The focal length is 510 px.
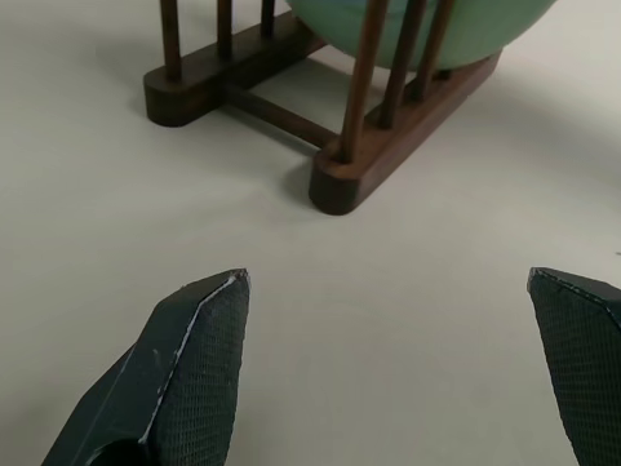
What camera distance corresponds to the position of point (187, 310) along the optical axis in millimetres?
77

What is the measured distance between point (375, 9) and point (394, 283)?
0.332ft

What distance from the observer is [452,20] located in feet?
0.823

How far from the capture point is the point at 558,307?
0.291 feet

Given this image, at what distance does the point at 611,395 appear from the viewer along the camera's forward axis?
7.0cm

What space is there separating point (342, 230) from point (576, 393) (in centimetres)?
14.4

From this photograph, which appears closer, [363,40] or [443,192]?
[363,40]

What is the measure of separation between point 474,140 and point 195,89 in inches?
6.08

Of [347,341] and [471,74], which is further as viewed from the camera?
[471,74]

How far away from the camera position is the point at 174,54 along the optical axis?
0.252 m

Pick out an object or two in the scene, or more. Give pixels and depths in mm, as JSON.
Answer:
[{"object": "wooden dish rack", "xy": [356, 168], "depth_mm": 221}]

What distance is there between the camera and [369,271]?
0.204 m

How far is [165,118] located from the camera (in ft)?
0.843

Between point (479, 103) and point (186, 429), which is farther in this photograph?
point (479, 103)

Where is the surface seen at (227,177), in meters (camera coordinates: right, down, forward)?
(-0.037, -0.025, 0.237)

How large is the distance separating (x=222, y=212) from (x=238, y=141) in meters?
0.054

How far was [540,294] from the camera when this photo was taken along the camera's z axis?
3.81 inches

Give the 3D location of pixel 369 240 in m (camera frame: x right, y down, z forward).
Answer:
(0.026, 0.003, 0.217)
